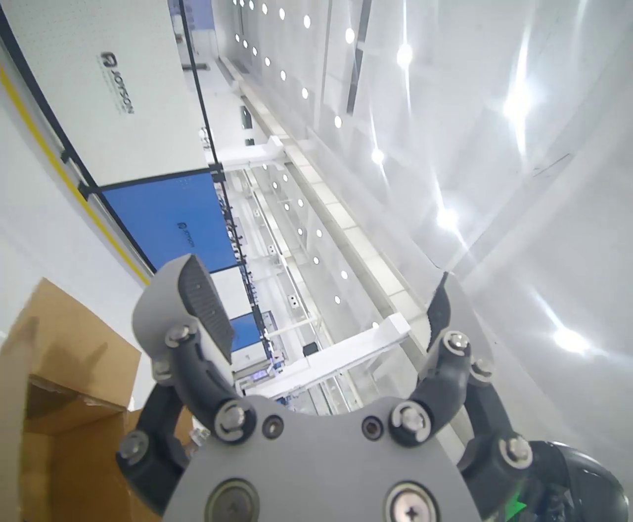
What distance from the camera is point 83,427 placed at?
0.422m

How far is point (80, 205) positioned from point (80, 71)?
0.962 meters

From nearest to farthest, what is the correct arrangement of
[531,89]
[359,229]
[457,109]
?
[531,89], [457,109], [359,229]

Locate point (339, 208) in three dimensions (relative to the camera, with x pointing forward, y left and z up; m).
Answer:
(6.751, -0.480, 1.497)

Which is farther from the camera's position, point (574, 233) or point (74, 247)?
point (574, 233)

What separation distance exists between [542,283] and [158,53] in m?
5.353

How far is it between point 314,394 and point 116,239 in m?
6.465

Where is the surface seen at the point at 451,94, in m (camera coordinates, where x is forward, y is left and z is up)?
(3.827, -2.151, 2.801)

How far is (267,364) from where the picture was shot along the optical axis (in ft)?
19.264

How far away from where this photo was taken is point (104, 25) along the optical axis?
1.270 metres

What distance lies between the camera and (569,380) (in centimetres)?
351.5

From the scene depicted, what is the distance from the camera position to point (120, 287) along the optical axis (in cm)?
208.8

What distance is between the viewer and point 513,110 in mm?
3224

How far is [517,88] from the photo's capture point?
3.083 meters

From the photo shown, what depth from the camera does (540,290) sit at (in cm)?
363.2

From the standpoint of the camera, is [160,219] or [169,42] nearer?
[169,42]

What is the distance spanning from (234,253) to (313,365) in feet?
13.851

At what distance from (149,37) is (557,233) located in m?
5.024

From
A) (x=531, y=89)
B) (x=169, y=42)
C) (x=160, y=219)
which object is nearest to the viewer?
(x=169, y=42)

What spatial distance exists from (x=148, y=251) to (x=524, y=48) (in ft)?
17.791

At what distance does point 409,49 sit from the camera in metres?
4.035

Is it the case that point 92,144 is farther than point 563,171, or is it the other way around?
point 563,171

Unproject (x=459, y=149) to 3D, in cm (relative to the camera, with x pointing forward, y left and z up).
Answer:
(403.5, -236.8, 194.2)
